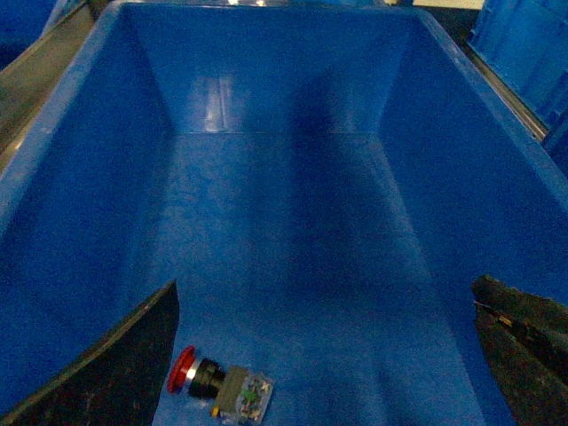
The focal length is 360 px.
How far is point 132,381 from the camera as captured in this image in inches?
3.08

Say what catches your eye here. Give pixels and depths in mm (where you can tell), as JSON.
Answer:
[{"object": "red button", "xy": [215, 386], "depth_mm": 272}, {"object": "large blue container", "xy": [276, 80]}]

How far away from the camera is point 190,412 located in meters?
0.277

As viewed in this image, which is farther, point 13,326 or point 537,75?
point 537,75

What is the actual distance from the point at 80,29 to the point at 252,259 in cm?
67.3

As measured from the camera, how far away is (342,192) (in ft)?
1.494

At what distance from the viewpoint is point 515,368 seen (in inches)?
3.27

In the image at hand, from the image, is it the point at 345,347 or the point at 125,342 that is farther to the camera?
the point at 345,347

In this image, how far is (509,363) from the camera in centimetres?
8.5

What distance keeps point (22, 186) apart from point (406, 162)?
1.237ft

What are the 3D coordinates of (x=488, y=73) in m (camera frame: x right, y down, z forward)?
(0.411, -0.314, 0.745)

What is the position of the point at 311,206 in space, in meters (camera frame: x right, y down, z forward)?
(0.023, -0.019, 0.440)

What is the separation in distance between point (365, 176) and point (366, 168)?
15 millimetres

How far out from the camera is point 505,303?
0.285 feet

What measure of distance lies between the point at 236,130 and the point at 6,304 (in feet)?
1.238

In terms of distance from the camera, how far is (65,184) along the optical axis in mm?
244

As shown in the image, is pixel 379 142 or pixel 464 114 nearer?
pixel 464 114

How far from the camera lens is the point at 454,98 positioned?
0.331 metres
